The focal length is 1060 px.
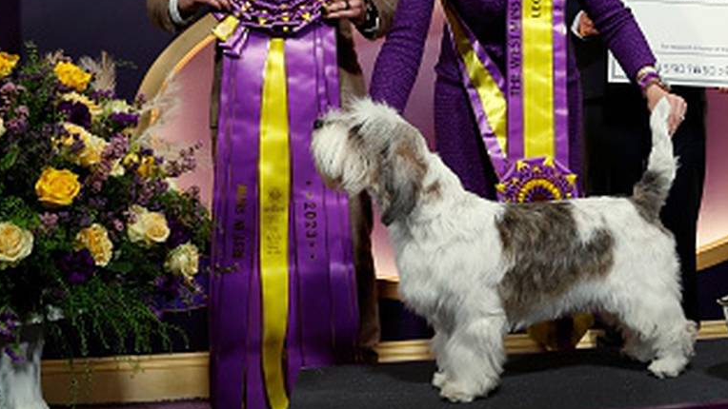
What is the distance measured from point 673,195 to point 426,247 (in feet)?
3.91

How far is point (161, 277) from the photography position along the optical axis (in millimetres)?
2397

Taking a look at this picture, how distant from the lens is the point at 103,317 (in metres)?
2.29

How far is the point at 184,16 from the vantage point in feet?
9.70

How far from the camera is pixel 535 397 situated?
7.09 feet

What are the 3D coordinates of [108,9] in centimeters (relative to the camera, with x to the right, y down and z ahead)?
(-91, -71, 390)

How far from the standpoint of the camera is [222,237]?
2909mm

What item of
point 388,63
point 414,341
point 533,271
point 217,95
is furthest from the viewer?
point 414,341

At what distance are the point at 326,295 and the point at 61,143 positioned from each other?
36.6 inches

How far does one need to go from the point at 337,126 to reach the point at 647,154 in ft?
4.11

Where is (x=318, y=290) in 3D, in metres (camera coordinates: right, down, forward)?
(-0.12, 0.23, 2.91)

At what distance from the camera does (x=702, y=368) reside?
2336 millimetres

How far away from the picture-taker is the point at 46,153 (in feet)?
7.28

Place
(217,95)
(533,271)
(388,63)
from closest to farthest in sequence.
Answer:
(533,271) → (388,63) → (217,95)

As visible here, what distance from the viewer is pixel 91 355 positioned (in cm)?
388

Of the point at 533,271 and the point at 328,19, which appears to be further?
the point at 328,19

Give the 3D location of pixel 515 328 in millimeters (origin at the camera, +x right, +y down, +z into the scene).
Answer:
(319, 260, 2224)

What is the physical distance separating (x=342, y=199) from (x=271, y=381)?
20.6 inches

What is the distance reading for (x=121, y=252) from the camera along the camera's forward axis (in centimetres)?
235

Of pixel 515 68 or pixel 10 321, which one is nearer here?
pixel 10 321

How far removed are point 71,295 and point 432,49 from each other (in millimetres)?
2163

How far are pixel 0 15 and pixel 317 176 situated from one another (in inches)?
64.6

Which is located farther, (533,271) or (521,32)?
(521,32)
